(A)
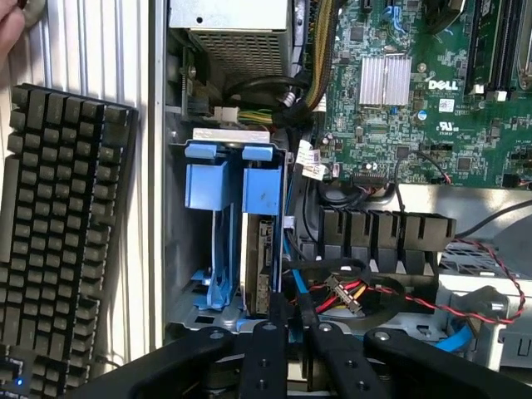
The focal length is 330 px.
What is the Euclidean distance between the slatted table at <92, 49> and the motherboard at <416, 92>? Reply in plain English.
The distance is about 34 cm.
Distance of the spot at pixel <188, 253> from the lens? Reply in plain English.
I'd say 24 cm.
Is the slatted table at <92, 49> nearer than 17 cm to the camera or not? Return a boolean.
false
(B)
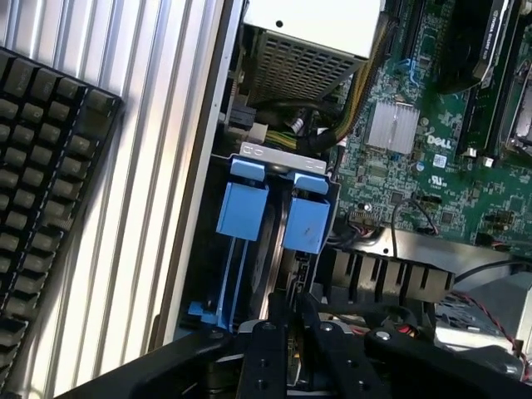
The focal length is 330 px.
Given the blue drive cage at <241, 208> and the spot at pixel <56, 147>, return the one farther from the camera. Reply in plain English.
That would be the spot at pixel <56, 147>.
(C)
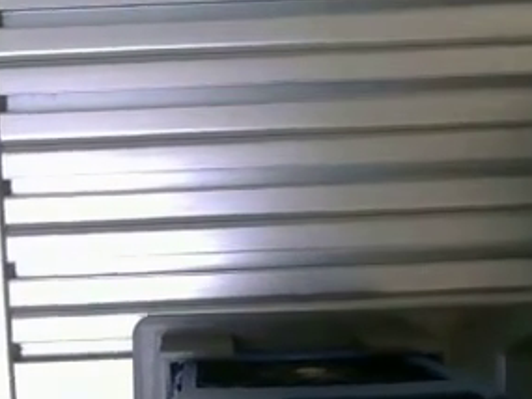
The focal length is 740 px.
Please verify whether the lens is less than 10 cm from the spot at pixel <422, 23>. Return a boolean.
false
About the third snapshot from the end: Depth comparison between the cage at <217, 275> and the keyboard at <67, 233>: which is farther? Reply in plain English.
The keyboard is further.
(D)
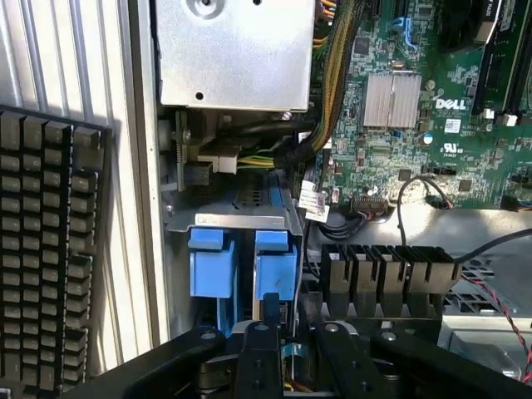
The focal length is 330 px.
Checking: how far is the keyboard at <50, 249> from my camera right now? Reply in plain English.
Close to 31 cm.
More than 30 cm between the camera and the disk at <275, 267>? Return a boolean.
false
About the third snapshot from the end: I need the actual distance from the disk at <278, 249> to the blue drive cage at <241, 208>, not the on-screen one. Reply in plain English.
Close to 3 cm.
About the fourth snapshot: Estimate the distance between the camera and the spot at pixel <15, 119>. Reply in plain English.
Approximately 27 cm.
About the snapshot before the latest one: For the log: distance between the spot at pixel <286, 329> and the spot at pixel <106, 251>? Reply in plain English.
Looks like 9 cm.
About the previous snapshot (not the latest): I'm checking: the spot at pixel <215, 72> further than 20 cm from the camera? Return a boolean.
true
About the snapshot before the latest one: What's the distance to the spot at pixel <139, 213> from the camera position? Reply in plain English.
About 35 cm from the camera.
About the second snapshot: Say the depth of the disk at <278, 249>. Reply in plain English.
Roughly 18 cm.
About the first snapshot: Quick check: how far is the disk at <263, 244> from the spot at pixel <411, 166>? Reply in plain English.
19 cm or so.
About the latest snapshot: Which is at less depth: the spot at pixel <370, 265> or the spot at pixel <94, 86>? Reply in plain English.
Should be the spot at pixel <370, 265>.
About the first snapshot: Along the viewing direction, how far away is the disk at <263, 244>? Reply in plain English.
Its depth is about 20 cm.
